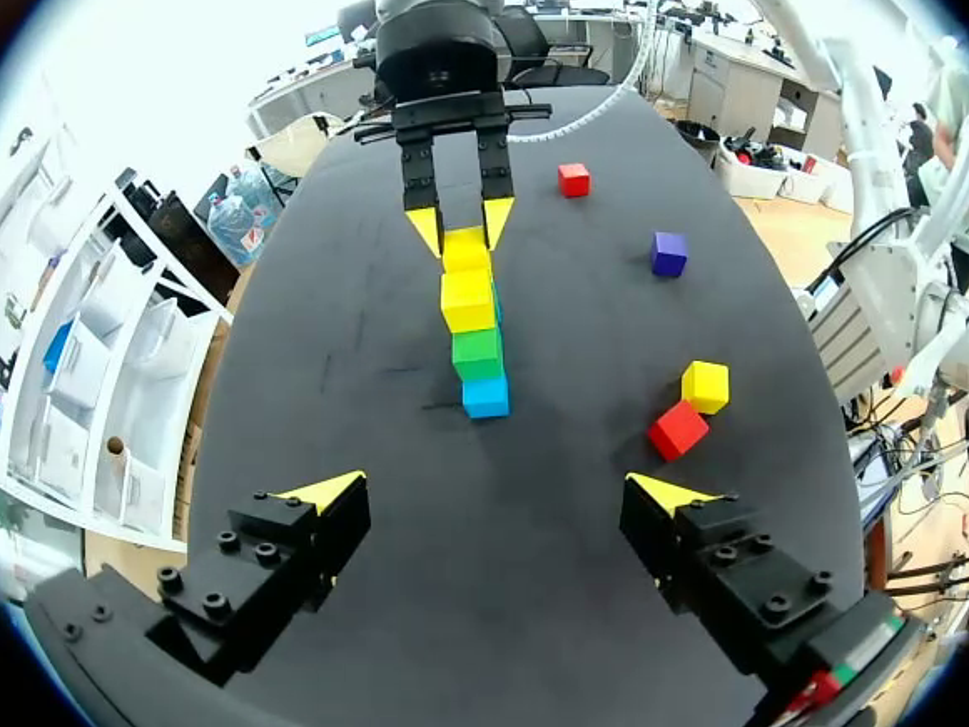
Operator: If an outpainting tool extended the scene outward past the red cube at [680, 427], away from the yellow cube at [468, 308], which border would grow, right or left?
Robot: right
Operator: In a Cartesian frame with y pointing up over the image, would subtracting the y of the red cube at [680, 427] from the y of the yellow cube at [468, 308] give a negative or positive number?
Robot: positive
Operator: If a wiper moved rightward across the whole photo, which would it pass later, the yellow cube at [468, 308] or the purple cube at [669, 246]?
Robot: the purple cube
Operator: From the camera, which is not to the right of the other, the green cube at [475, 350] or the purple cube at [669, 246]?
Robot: the green cube
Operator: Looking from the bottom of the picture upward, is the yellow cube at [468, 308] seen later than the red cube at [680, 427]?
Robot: yes
